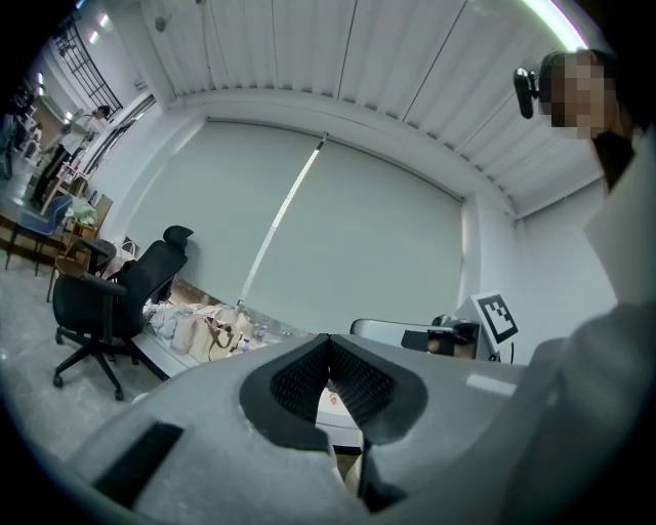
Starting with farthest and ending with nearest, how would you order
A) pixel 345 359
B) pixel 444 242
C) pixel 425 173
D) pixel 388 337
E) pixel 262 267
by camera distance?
pixel 425 173 → pixel 444 242 → pixel 262 267 → pixel 388 337 → pixel 345 359

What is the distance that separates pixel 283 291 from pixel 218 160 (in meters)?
1.524

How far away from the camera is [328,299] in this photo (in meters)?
1.064

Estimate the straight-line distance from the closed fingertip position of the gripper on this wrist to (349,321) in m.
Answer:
1.021

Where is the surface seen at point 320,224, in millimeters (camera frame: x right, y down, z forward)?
(-66, -268, 1195)

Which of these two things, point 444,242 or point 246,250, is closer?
point 246,250

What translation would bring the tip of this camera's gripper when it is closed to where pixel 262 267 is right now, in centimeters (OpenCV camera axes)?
(-48.1, 1.1, 95.5)

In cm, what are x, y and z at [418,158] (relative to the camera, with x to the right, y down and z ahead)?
(98.4, -109.4, 138.6)

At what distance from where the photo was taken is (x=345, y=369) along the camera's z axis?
0.282ft

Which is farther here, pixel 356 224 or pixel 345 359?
pixel 356 224

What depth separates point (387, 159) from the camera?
1.475 metres

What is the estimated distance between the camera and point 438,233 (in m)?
1.340

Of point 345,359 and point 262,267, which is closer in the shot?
point 345,359

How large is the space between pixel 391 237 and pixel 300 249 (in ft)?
2.449

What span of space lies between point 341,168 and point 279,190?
2.060 feet

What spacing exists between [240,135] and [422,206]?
2.173 metres

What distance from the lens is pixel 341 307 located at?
106.2 cm

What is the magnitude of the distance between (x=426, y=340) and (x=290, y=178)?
1456mm

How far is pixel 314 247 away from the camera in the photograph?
3.750ft

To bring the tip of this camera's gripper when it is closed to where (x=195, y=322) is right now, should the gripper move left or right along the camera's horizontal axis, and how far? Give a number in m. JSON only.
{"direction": "left", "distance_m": 0.821}

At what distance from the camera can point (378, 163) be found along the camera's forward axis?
1.454m

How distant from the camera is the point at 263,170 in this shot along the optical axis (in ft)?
4.163

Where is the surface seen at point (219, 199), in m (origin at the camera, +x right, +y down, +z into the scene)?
(-0.958, -0.518, 1.155)

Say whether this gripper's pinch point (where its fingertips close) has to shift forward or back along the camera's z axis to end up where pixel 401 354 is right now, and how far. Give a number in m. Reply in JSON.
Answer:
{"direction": "back", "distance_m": 0.036}

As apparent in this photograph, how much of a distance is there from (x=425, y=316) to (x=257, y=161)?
207.1cm

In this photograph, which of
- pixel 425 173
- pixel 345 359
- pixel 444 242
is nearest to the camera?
pixel 345 359

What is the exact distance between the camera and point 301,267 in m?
1.098
